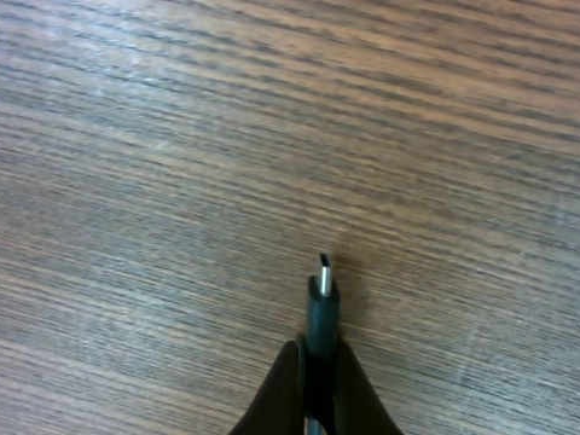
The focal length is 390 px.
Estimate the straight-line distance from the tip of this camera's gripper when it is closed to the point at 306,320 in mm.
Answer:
10

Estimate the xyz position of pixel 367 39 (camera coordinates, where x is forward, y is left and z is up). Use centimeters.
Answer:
(7.9, -1.6, 3.7)

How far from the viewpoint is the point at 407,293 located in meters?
0.090

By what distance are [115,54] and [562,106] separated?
96 mm

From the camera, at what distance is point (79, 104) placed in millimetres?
94

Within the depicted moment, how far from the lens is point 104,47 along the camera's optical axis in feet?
0.293

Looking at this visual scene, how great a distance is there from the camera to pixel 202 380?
106 millimetres

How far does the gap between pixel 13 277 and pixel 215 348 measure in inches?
2.23

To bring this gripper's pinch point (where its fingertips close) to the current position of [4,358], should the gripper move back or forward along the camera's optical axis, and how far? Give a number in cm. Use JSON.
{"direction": "forward", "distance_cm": 2.1}

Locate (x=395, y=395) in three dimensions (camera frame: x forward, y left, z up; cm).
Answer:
(9.7, -2.7, -4.5)

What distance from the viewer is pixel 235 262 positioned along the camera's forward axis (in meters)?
0.096

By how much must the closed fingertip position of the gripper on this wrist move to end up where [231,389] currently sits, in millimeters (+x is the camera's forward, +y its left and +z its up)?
(11, 22, -11)

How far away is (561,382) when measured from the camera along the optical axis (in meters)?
0.089

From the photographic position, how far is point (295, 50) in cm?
8.2

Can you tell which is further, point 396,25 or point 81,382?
point 81,382

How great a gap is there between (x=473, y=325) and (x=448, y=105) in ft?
0.167

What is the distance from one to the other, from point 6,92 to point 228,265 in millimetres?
66

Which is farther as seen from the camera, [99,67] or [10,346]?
[10,346]

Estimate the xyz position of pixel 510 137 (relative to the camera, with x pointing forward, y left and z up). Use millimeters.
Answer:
(78, -46, 17)

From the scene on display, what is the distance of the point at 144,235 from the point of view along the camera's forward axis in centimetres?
9.9

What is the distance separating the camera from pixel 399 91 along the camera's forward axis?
3.16 inches

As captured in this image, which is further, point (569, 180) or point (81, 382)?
point (81, 382)

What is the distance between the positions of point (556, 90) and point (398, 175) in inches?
1.41

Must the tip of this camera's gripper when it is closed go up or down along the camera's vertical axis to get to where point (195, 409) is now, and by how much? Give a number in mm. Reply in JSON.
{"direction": "down", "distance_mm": 18}
